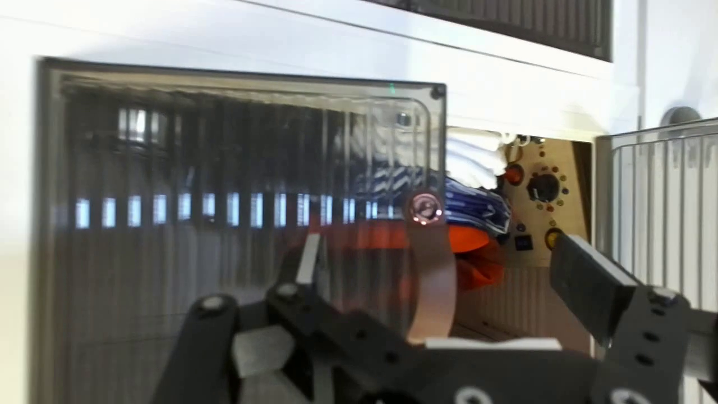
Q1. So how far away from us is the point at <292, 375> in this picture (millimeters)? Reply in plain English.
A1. From the lens, the point at <292, 375> is about 113 millimeters away.

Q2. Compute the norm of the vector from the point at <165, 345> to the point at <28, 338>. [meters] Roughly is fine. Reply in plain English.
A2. Between the point at <165, 345> and the point at <28, 338>, the distance is 0.06 meters.

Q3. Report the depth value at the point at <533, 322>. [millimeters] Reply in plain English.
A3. Relative to the camera, the point at <533, 322> sits at a depth of 461 millimeters.

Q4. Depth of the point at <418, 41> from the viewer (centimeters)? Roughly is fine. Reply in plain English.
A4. The point at <418, 41> has a depth from the camera of 29 centimeters.

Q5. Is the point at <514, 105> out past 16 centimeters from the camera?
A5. Yes.

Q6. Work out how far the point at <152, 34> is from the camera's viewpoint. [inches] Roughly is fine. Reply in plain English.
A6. Measured from the camera, the point at <152, 34> is 9 inches away.

